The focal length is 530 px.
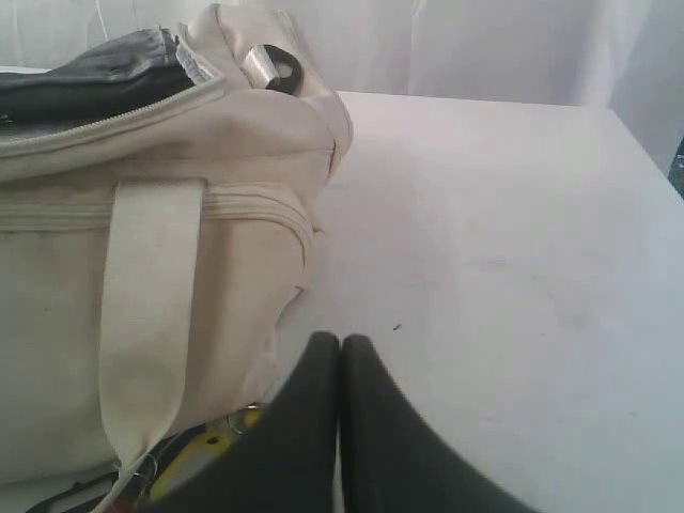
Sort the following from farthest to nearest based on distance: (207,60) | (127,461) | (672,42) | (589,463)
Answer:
(672,42) → (207,60) → (589,463) → (127,461)

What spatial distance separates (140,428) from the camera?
0.23 m

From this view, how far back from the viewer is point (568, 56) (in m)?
0.74

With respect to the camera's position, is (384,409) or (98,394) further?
(98,394)

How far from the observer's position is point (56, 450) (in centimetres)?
23.9

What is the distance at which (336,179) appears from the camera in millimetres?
517

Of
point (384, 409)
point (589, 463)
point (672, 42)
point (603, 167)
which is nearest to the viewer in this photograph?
point (384, 409)

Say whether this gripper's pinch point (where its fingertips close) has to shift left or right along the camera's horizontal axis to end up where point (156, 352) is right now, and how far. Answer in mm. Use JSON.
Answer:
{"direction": "left", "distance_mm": 78}

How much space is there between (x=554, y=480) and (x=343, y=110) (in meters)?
0.23

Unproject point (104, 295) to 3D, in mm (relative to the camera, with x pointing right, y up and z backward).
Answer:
(-99, -26, -222)

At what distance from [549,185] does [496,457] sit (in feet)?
1.02

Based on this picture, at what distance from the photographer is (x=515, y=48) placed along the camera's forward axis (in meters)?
0.73

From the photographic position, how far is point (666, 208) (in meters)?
0.49

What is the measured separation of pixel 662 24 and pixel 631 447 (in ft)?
2.01

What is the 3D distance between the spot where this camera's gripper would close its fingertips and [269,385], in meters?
0.19

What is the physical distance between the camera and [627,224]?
462mm

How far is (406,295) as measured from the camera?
381mm

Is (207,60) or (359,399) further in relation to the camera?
(207,60)

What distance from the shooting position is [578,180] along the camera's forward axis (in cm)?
52.4

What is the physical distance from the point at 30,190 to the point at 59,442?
11.3 cm

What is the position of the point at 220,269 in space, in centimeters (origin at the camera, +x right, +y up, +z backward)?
(-5.6, -1.6, -24.7)

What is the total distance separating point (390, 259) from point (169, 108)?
0.727 ft

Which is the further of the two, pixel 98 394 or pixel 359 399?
pixel 98 394

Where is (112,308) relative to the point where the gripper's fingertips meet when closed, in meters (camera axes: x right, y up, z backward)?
(-0.095, 0.001, -0.102)

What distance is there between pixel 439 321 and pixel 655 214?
25.6 centimetres

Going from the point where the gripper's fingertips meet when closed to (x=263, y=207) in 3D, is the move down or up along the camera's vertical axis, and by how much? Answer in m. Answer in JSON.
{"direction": "up", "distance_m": 0.045}

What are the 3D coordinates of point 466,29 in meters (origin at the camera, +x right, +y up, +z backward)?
(0.171, 0.280, -0.723)
